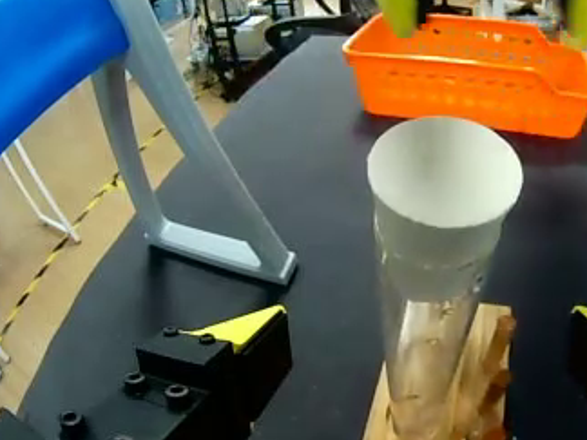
> Tell me how far into the scene the spot at 557,368 sits, measured from the camera. [cm]
20.1 centimetres from the camera.
> Can you tell how far the spot at 558,131 is from the camera? [cm]
Close to 34.0 centimetres.
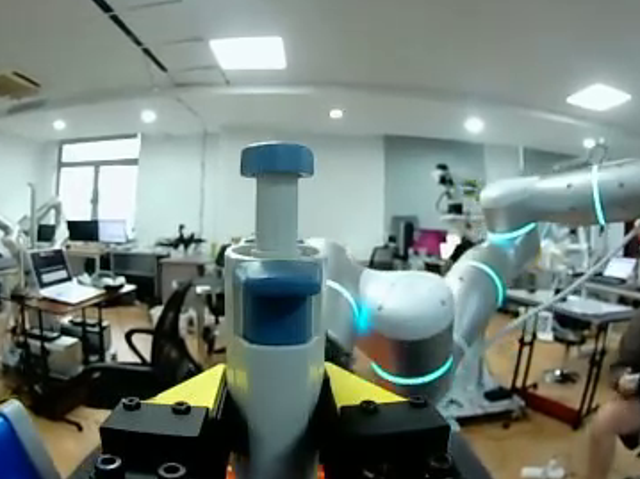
> Tell me how far into the scene the spot at 81,438 sits, measured from the camera. [cm]
150.2 centimetres from the camera.
> Can you tell how far the spot at 332,113 is from the camera? [cm]
Close to 447.2 centimetres.
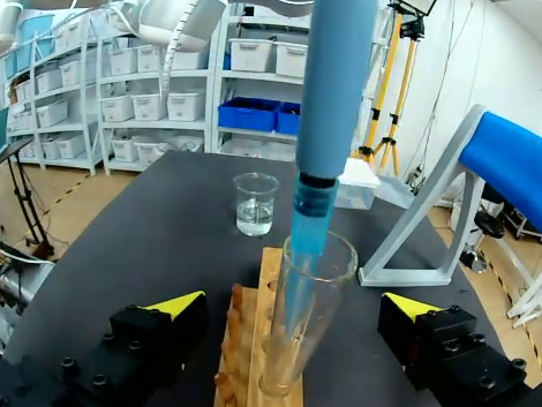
> Tell me how far into the scene the spot at 484,293 sits, measured from the camera. [cm]
115.4 centimetres from the camera.
> Can you tell how far the spot at 446,130 is from the camera? [cm]
Close to 201.5 centimetres.
